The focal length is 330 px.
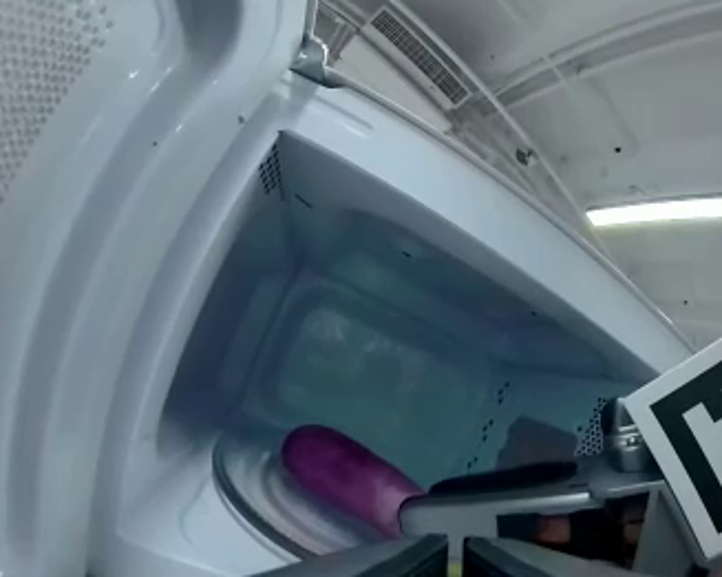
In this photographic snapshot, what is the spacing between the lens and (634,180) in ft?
8.73

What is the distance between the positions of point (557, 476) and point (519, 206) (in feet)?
0.44

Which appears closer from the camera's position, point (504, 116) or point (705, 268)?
point (504, 116)

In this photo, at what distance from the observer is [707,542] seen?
0.05m

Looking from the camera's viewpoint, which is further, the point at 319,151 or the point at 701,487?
the point at 319,151

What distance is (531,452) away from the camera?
266 millimetres

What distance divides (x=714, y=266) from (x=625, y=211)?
7.335 ft

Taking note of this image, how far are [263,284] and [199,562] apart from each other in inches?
9.52

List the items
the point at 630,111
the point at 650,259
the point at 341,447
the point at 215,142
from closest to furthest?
the point at 215,142, the point at 341,447, the point at 630,111, the point at 650,259

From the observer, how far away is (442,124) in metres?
2.57

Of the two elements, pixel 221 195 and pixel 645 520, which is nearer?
pixel 645 520

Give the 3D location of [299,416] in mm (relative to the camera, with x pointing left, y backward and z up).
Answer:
(77, -379, -145)

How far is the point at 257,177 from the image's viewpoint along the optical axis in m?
0.15

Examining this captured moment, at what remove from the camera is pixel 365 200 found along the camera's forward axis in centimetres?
16.7

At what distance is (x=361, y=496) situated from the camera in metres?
0.18

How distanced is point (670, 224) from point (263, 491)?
4.34 meters

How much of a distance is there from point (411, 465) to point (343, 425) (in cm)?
10.1

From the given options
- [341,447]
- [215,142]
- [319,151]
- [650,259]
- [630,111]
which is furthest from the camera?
[650,259]

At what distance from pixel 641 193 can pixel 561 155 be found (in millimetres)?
908

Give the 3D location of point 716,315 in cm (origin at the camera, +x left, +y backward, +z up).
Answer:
(-508.4, -318.5, -2.8)

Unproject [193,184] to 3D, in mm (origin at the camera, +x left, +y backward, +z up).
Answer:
(57, -117, 36)

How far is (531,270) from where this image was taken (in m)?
0.15

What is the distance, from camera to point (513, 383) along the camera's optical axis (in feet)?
1.17
